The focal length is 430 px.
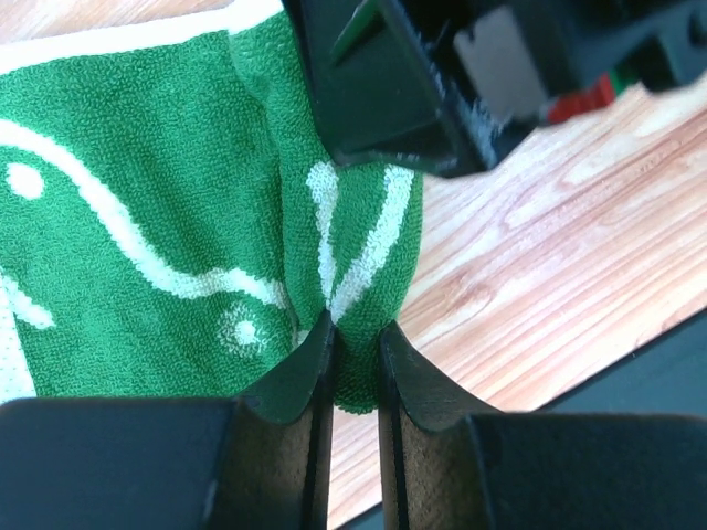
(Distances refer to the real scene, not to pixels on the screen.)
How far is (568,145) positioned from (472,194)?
0.121ft

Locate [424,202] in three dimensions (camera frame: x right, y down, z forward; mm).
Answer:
(22, -23, 152)

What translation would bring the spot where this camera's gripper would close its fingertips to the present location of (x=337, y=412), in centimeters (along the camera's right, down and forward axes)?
(-0.8, 3.8, 2.5)

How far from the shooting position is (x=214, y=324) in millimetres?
146

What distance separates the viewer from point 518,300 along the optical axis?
163 millimetres

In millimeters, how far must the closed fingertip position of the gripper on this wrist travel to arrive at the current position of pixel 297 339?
22

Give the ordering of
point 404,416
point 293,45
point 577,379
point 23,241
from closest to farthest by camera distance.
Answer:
point 404,416, point 293,45, point 23,241, point 577,379

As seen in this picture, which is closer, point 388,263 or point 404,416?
point 404,416

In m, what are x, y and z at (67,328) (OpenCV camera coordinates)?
(-0.101, 0.021, 0.146)

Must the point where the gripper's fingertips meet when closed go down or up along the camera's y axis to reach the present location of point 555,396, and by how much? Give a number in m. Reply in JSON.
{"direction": "down", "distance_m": 0.032}

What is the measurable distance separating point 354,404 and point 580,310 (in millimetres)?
96

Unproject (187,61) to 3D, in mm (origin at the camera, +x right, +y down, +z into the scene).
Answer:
(-51, -61, 126)

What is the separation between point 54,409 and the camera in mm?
33

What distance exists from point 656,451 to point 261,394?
6.4cm

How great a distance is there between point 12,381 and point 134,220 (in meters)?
0.072

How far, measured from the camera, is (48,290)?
14.3cm

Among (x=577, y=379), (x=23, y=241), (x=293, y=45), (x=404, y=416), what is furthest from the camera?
(x=577, y=379)

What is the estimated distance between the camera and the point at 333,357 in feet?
0.366

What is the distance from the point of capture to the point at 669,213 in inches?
6.11

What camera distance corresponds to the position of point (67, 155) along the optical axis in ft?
0.420

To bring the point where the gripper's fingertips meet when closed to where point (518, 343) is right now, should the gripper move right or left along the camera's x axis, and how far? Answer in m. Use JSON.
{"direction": "right", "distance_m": 0.063}

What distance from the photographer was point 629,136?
0.485 feet

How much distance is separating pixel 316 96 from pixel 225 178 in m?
0.045

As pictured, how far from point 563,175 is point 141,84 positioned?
0.141 meters

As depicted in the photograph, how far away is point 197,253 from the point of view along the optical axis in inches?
5.54

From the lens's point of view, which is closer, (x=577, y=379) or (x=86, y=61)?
(x=86, y=61)

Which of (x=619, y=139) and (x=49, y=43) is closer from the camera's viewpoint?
(x=49, y=43)
